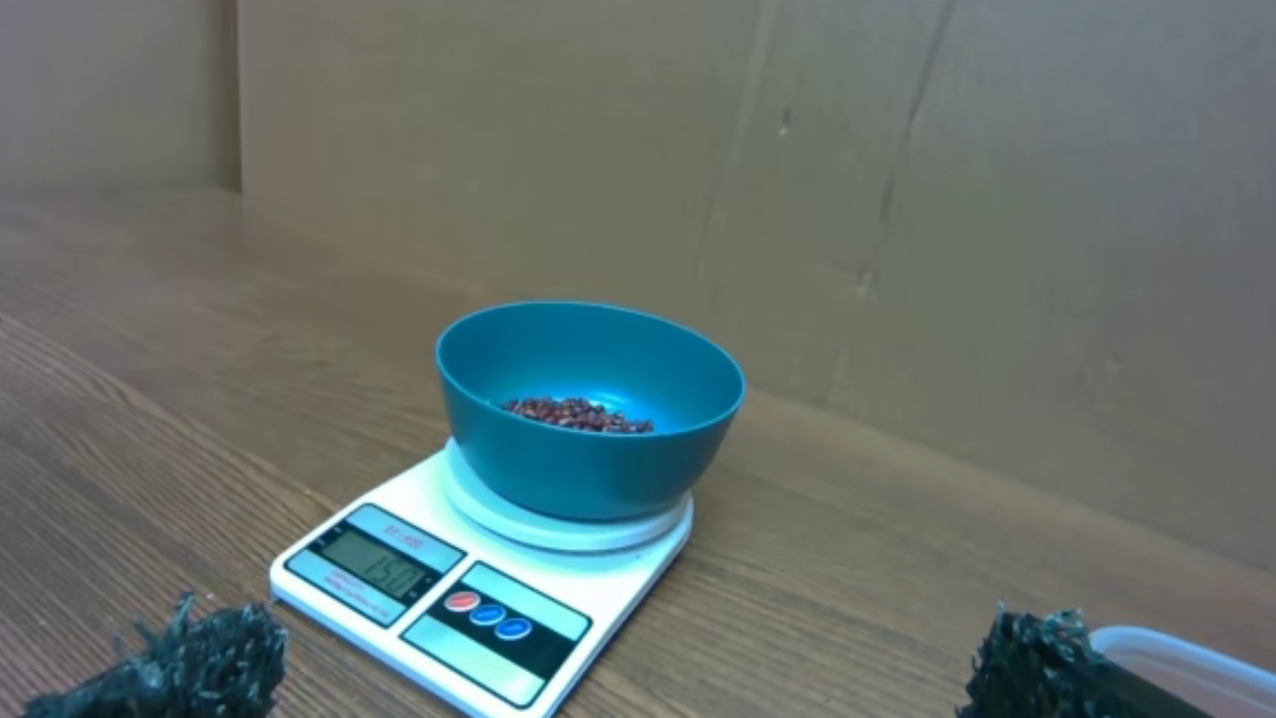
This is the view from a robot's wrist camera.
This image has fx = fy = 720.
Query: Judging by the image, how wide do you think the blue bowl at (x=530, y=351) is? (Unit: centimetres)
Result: I'd estimate 13.5 centimetres.
